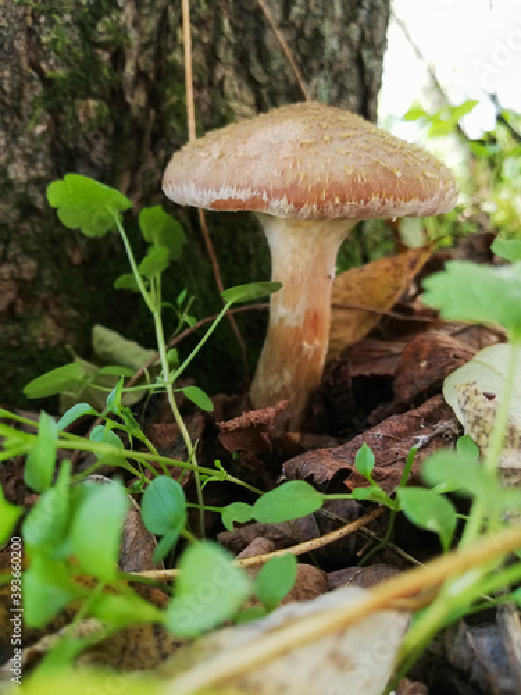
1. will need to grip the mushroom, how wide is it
Close to 7.6 centimetres.
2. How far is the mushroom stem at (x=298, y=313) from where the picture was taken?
It's about 24.5 centimetres away.
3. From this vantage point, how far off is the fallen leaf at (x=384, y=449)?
Its depth is about 19.7 centimetres.
